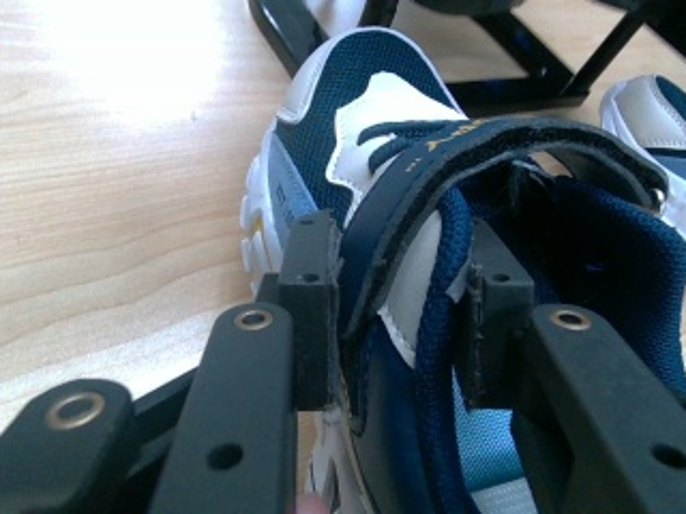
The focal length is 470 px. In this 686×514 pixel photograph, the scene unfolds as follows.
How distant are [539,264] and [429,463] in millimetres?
74

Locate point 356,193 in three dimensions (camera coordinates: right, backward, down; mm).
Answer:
(4, -123, -17)

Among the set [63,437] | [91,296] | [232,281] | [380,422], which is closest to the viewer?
[63,437]

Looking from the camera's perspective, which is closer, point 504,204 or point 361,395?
point 361,395

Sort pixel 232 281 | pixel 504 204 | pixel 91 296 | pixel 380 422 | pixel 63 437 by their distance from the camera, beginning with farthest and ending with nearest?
pixel 232 281, pixel 91 296, pixel 504 204, pixel 380 422, pixel 63 437

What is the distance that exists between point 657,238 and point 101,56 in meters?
0.278

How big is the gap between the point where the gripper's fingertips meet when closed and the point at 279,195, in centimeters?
4.7

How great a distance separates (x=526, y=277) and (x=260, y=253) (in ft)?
0.327

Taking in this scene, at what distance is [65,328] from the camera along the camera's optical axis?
0.569 ft

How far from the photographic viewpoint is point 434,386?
0.266 ft

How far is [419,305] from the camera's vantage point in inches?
3.46

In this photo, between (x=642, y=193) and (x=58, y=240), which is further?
(x=58, y=240)

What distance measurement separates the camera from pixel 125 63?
261mm

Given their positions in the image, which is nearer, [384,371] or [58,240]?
[384,371]

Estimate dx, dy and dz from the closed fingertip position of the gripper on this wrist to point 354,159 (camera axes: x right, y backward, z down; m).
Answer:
(-0.004, -0.023, -0.023)

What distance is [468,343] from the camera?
0.267 feet

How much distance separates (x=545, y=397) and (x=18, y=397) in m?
0.166

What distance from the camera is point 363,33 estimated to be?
0.175 m

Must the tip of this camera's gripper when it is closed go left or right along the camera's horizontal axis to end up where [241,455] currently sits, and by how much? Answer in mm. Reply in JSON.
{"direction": "left", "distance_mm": 19}

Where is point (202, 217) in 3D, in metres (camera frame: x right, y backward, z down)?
(-0.065, -0.219, -0.019)

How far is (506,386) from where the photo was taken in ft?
0.266

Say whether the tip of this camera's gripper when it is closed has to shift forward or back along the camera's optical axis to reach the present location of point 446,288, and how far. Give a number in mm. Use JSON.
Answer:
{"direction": "back", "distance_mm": 22}

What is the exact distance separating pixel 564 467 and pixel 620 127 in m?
0.302

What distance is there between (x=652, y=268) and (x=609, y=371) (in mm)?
48

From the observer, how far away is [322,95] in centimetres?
15.8

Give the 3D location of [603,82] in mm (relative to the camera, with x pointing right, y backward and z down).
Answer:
(257, -448, -172)

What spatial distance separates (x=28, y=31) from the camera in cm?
25.3
